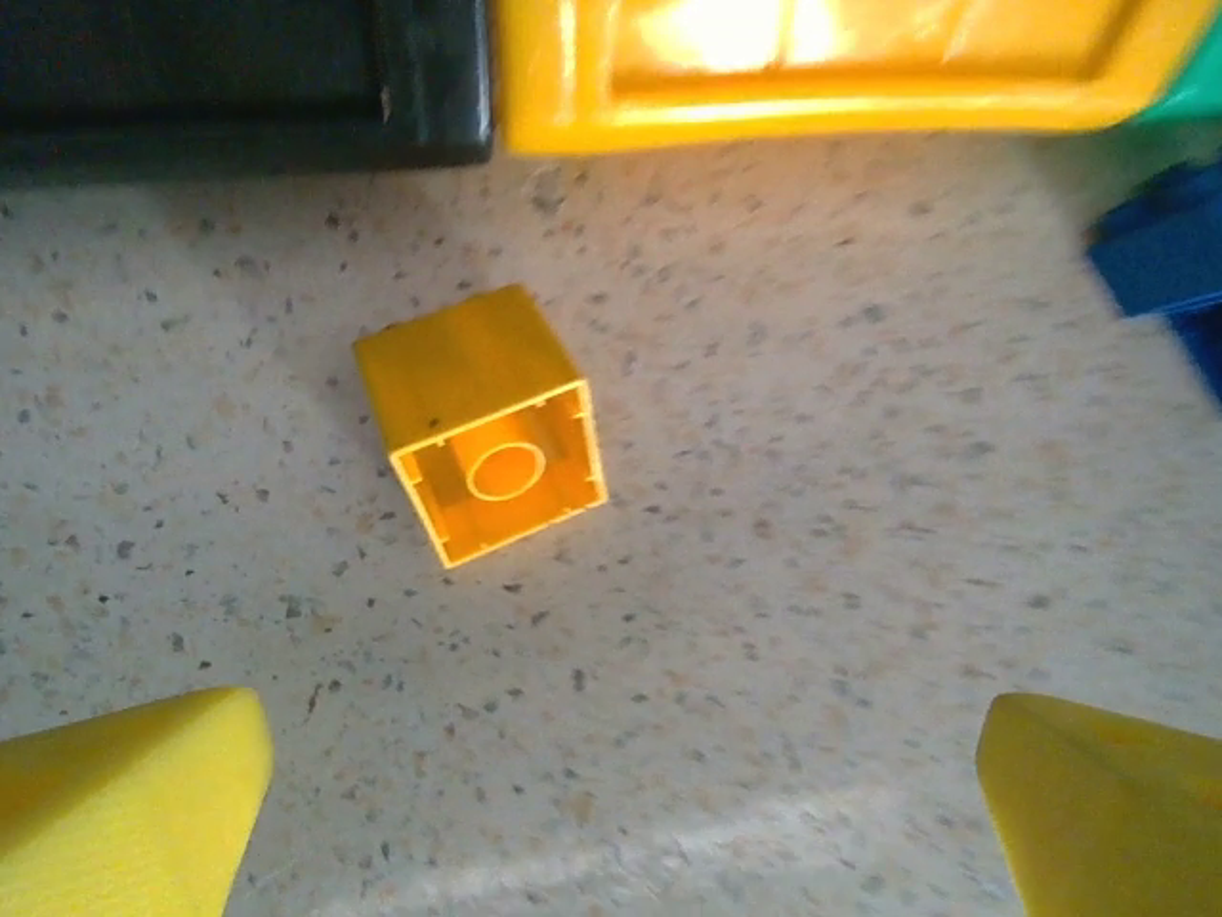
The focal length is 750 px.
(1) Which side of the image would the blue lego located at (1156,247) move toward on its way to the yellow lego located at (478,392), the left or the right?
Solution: left
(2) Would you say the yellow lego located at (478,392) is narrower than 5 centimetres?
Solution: yes
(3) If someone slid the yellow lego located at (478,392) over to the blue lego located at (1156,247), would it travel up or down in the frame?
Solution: up
